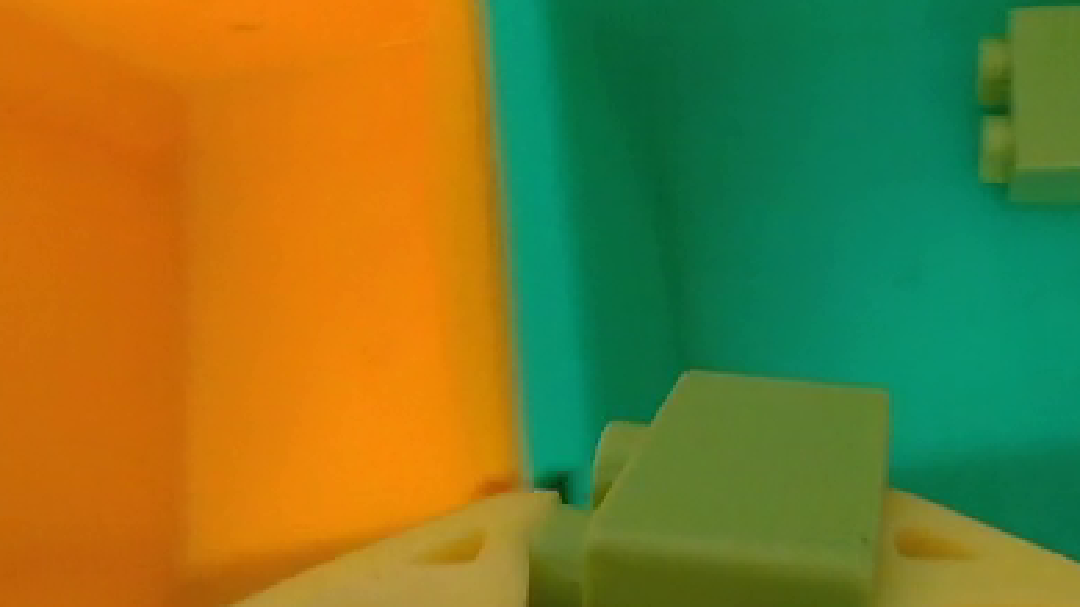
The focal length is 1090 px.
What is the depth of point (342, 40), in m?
0.258
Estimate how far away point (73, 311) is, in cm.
22.5
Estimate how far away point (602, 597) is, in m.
0.063
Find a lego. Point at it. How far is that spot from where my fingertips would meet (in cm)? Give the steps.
Where the fingertips would meet: pixel (694, 553), depth ≈ 9.3 cm
Lego: pixel (1056, 151), depth ≈ 19.6 cm
Forward = object depth - fingertip depth = 19.6 - 9.3 = 10.3 cm
Right of the fingertips ≈ 6.7 cm
Down from the fingertips ≈ -3.4 cm
Total distance = √(forward² + right² + down²) = √(10.3² + 6.7² + (-3.4)²) = 12.7 cm
